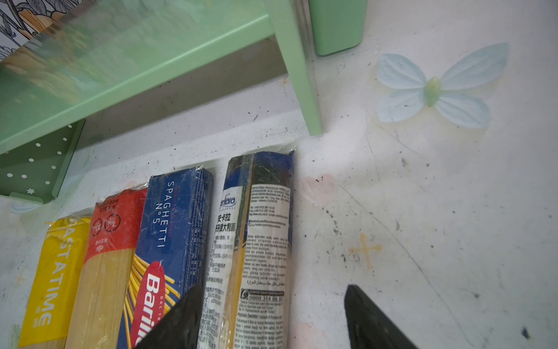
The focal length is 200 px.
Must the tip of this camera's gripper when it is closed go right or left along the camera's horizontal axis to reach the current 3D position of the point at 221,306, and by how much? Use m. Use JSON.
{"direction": "left", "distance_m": 0.043}

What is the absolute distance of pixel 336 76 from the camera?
0.737ft

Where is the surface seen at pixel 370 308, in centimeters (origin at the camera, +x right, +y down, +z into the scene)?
(3.7, 4.5, 7.5)

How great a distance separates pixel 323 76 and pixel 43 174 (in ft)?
1.646

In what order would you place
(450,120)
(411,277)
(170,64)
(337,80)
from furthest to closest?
(337,80)
(450,120)
(411,277)
(170,64)

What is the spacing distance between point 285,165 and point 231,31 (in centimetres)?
10.9

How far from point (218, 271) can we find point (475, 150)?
232mm

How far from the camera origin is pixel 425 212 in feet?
0.507

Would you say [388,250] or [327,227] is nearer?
[388,250]

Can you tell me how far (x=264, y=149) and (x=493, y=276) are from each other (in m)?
0.211

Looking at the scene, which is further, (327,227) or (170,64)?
(327,227)

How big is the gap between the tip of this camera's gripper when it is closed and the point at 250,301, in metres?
0.065

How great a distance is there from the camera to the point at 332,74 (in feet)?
0.748

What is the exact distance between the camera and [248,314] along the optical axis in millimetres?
145

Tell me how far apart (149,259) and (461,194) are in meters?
0.282

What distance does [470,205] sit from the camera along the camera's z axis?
0.479 feet

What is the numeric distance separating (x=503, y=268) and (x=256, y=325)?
0.173 metres

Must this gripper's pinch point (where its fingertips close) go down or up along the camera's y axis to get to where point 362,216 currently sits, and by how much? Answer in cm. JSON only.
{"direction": "up", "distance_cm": 2.3}

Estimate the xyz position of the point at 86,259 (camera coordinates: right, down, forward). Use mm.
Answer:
(-228, 87, 236)

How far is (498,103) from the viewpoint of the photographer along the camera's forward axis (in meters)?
0.160

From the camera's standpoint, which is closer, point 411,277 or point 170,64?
point 170,64

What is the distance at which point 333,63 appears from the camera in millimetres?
232

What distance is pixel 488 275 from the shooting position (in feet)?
0.430

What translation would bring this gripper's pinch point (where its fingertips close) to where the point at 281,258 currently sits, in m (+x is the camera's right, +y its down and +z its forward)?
(0.005, 0.008, 0.067)

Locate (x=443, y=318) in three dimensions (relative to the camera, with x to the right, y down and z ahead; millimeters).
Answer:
(116, 86, 132)

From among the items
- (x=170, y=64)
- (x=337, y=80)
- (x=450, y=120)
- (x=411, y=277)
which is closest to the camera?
(x=170, y=64)

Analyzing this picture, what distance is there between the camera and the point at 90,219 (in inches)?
11.04
